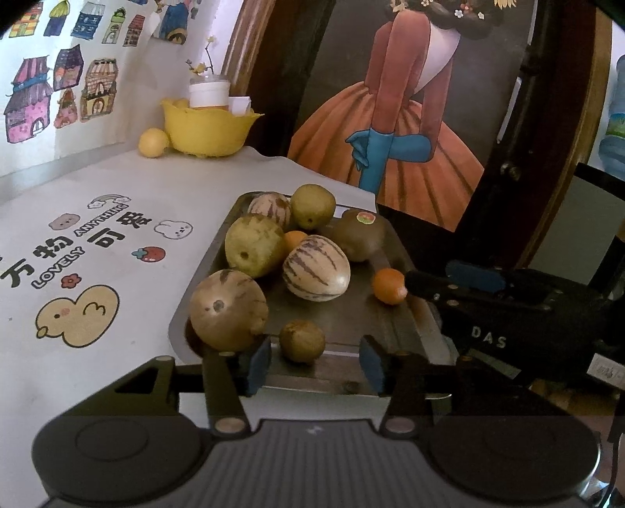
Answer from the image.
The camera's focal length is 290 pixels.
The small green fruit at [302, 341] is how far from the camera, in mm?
~169 mm

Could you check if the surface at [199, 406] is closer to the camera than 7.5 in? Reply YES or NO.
YES

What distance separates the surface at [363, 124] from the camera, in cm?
~76.2 cm

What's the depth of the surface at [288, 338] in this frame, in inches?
~6.7 in

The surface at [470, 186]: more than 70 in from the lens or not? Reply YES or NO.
NO

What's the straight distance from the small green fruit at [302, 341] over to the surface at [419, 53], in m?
~0.860 m

